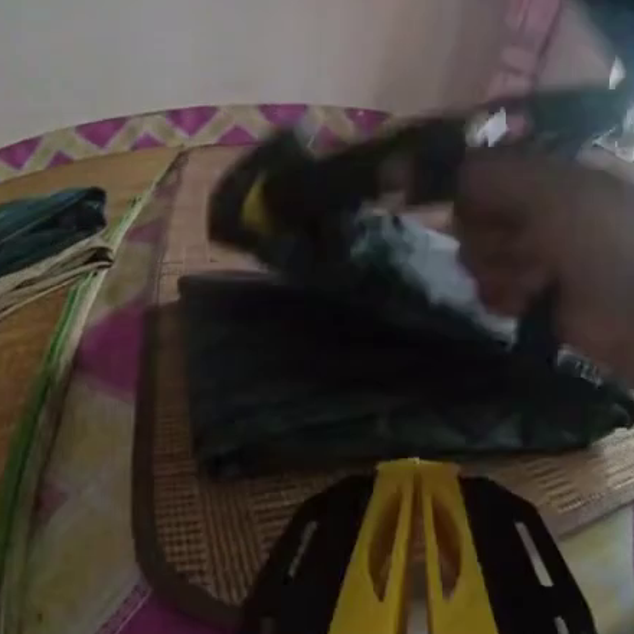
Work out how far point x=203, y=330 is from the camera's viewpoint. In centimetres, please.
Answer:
36.1 cm
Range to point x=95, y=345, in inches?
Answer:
16.5 in
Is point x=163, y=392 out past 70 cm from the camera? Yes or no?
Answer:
no
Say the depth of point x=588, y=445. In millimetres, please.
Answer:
273 mm
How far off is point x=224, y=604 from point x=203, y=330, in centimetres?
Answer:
23.1 cm
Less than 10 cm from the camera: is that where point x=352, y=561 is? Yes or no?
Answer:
yes
